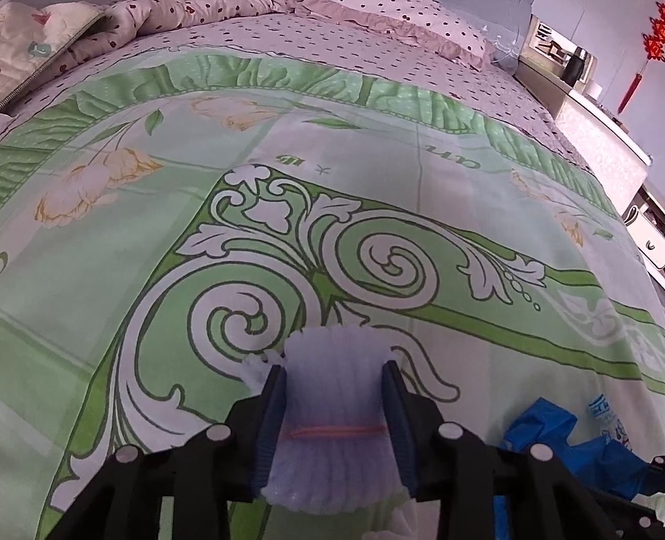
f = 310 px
Q1. Check whether the distance from the camera to the spot at (369, 117) is below 21 centimetres.
Options: Yes | No
A1. No

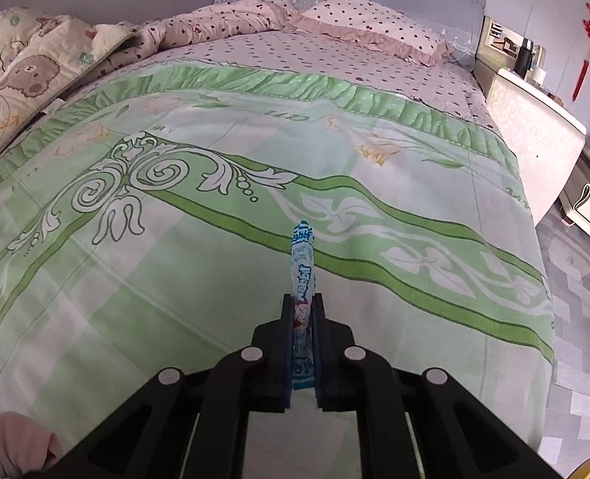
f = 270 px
Q2. Check whether the distance from the camera to the spot at (304, 148) is below 54 centimetres.
Options: Yes | No
A2. Yes

